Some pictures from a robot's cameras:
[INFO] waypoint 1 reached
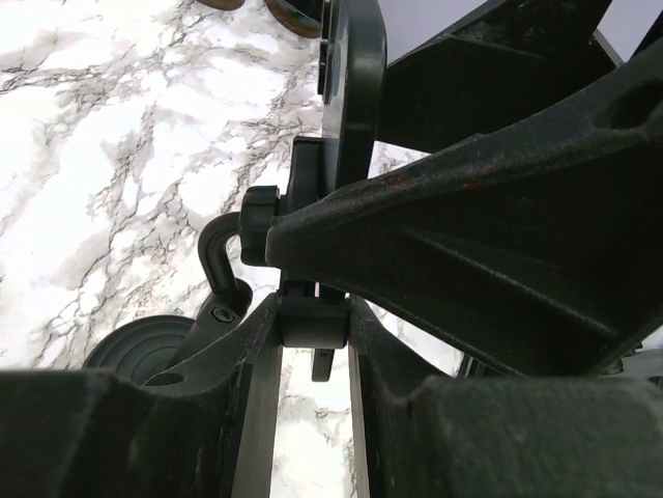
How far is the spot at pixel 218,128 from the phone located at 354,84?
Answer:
It comes to 368mm.
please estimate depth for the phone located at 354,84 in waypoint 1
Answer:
The camera is 79mm from the phone located at 354,84 in waypoint 1.
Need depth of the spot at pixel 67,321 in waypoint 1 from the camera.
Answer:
Maybe 283mm.
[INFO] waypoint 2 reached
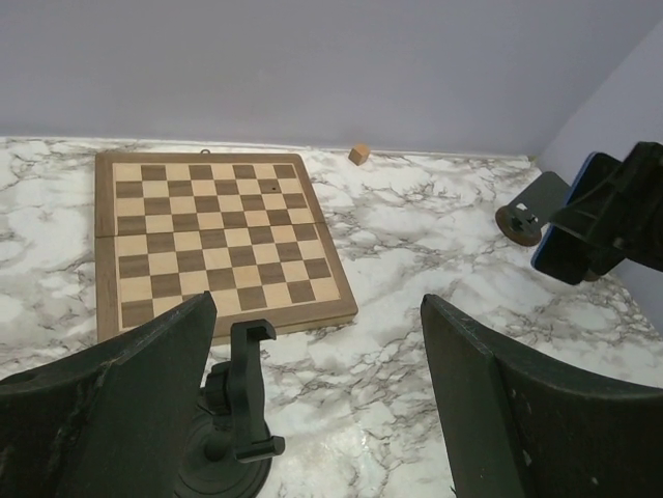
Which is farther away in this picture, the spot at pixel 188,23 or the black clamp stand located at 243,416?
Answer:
The spot at pixel 188,23 is deeper.
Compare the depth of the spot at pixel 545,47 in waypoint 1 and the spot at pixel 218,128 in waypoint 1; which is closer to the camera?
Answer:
The spot at pixel 545,47 in waypoint 1 is closer to the camera.
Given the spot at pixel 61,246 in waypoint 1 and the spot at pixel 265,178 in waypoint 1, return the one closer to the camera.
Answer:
The spot at pixel 61,246 in waypoint 1 is nearer.
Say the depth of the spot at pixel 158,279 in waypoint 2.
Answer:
It's about 456mm away.
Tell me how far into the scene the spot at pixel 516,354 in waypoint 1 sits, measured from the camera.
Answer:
Around 96mm.
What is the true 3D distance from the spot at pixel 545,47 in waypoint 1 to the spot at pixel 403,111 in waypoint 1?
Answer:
Roughly 49mm in a straight line.
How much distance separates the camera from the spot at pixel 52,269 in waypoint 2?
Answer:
452mm from the camera.
